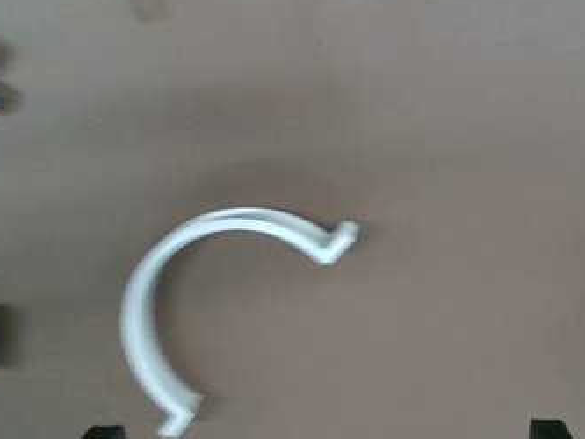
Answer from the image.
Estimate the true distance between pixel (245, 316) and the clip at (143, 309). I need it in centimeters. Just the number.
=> 6.8
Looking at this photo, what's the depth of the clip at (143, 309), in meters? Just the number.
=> 0.477
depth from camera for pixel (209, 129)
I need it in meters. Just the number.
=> 0.445
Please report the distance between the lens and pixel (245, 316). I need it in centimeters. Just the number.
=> 48.3
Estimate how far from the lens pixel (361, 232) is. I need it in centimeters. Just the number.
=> 45.4
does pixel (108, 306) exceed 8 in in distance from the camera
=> yes
